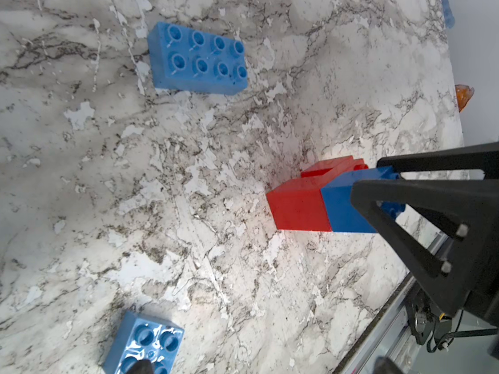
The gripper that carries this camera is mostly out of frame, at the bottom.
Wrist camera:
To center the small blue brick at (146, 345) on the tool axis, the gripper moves 6.0 centimetres to the left and 5.2 centimetres down.
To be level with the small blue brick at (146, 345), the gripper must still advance 5.0 centimetres.
